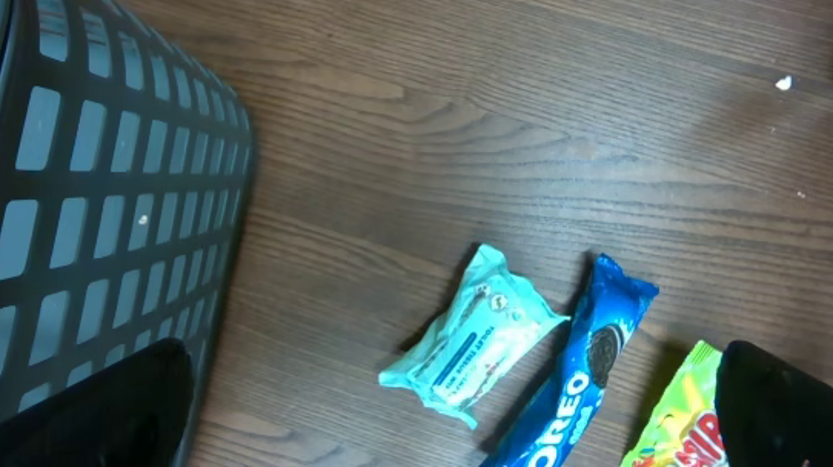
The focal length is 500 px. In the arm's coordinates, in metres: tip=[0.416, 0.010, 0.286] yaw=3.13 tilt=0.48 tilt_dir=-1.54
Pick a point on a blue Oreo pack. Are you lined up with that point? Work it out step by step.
Blue Oreo pack: pixel (546, 430)
Spot straight below the gripper: (453, 244)
Error right in the image: about 0.065 m
Error up in the image: about -0.124 m
Image right, in the arm's axes = (cos(yaw), sin(yaw)) = (cos(3.13), sin(3.13)) = (-1.000, 0.012)
Image up, in the arm's axes = (-sin(yaw), cos(yaw)) = (-0.012, -1.000)
Move = error right * image right + error up * image up = 0.065 * (-1.000, 0.012) + (-0.124) * (-0.012, -1.000) = (-0.064, 0.125) m
Goal = tip + move = (0.416, 0.010) + (-0.064, 0.125) = (0.352, 0.135) m
Length of the move = sqrt((-0.064)^2 + 0.125^2) = 0.140 m
Lined up (within 0.02 m)? 0.140 >= 0.02, so no
